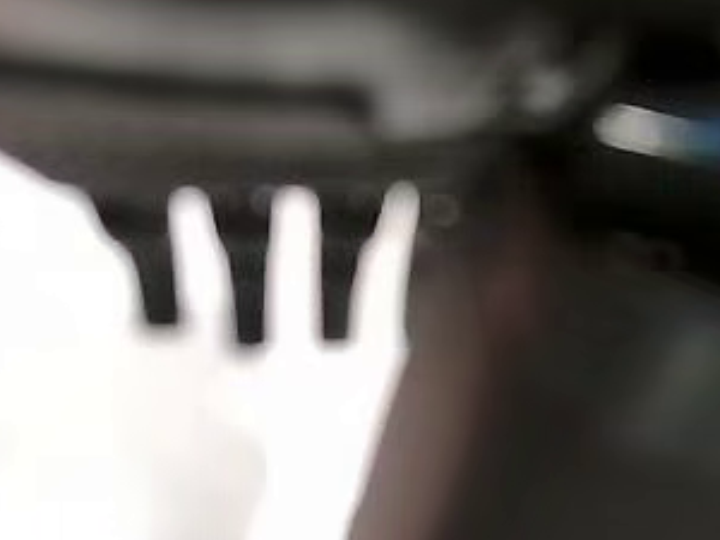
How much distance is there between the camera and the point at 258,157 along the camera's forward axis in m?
0.07

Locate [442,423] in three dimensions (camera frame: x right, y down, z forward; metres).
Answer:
(0.007, 0.014, 0.065)

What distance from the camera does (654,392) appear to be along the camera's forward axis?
0.05 meters

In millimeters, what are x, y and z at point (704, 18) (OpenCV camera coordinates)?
(21, -15, 50)

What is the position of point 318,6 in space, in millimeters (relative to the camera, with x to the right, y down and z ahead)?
(-3, -15, 47)

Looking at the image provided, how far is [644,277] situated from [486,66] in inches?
0.70

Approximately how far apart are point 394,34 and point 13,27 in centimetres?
2.4

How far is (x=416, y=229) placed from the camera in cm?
7.8

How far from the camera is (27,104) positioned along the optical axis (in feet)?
0.18

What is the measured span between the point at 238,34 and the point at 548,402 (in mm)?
33

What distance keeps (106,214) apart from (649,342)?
10.9cm

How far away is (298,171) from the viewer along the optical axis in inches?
2.69

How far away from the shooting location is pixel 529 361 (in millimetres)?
56

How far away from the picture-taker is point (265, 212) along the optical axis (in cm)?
14.6

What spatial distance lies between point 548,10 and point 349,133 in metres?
0.02

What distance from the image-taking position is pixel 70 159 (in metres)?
0.07

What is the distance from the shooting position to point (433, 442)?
2.64 inches

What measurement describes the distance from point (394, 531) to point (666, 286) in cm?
3.9
